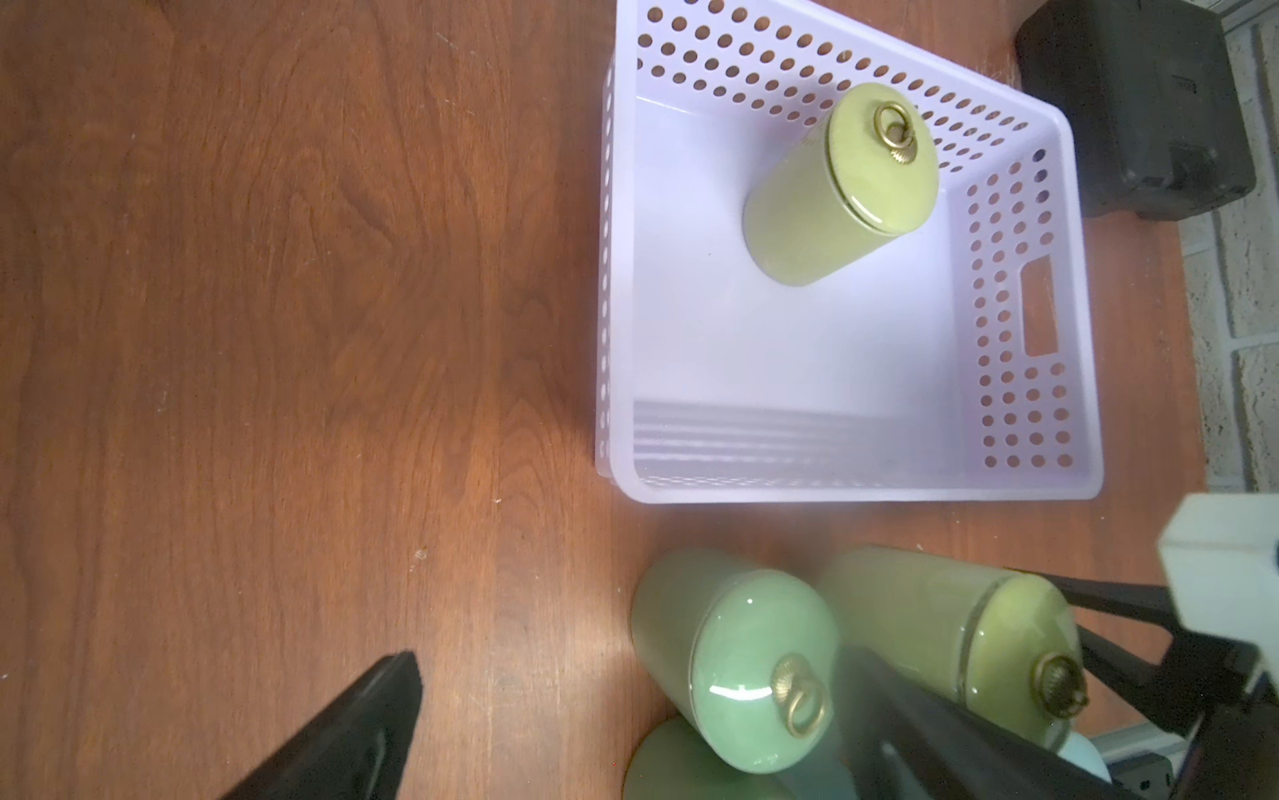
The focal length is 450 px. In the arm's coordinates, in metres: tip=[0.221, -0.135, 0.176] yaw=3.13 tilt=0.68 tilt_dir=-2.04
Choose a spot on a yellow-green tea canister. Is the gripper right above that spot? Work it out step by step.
Yellow-green tea canister: at (846, 195)
Spot straight below the gripper: (531, 544)
Offset right in the picture ≈ 0.151 m
Offset up in the picture ≈ 0.176 m
Picture right, in the arm's axes = (cos(yaw), sin(yaw)) = (cos(3.13), sin(3.13)) = (-1.000, 0.012)
Picture up, in the arm's axes = (-sin(yaw), cos(yaw)) = (-0.012, -1.000)
Move = offset right × picture right + offset up × picture up = 0.151 × (-1.000, 0.012) + 0.176 × (-0.012, -1.000) = (-0.153, -0.174) m
Target = tip + move = (0.221, -0.135) + (-0.153, -0.174) = (0.068, -0.309) m
Length of the move = √((-0.153)² + (-0.174)²) = 0.232 m
Lined up (within 0.02 m)? 0.232 ≥ 0.02, so no
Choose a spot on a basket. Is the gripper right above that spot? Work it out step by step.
Basket: at (894, 381)
Spot straight below the gripper: (531, 544)
Offset right in the picture ≈ 0.274 m
Offset up in the picture ≈ 0.102 m
Picture right, in the arm's axes = (cos(yaw), sin(yaw)) = (cos(3.13), sin(3.13)) = (-1.000, 0.012)
Picture up, in the arm's axes = (-sin(yaw), cos(yaw)) = (-0.012, -1.000)
Move = offset right × picture right + offset up × picture up = 0.274 × (-1.000, 0.012) + 0.102 × (-0.012, -1.000) = (-0.275, -0.099) m
Target = tip + move = (0.221, -0.135) + (-0.275, -0.099) = (-0.054, -0.234) m
Length of the move = √((-0.275)² + (-0.099)²) = 0.292 m
Lined up (within 0.02 m)? 0.292 ≥ 0.02, so no
